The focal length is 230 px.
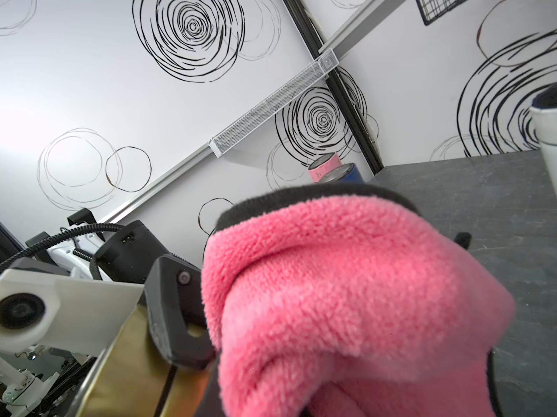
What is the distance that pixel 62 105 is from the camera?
0.54m

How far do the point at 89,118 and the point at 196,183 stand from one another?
317mm

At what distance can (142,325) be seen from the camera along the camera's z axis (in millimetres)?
105

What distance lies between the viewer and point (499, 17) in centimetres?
48.5

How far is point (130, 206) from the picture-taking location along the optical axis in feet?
1.98

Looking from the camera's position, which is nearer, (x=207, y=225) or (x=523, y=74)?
(x=523, y=74)

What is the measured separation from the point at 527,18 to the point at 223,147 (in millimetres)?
634

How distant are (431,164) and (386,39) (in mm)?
337

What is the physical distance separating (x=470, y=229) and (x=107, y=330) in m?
0.54

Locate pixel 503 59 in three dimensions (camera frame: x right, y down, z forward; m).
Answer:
(0.441, -0.277, 0.516)

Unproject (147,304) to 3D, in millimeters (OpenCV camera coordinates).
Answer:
(-68, 46, 113)

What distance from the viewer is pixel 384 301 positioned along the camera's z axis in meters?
0.06

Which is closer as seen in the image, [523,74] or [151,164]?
[523,74]

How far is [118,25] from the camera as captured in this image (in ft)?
1.91

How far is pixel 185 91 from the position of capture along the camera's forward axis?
2.155 ft

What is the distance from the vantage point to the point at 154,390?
0.301ft

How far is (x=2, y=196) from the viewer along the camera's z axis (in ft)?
1.66

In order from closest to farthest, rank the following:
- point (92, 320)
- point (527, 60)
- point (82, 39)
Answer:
point (92, 320) → point (527, 60) → point (82, 39)

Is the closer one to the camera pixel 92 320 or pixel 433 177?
pixel 92 320

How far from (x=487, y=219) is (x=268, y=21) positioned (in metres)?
0.75

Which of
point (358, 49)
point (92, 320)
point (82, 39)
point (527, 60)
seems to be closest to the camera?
point (92, 320)

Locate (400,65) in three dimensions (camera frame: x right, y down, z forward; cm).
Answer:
(32.1, -36.0, 66.7)

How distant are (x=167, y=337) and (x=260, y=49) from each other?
83.0cm
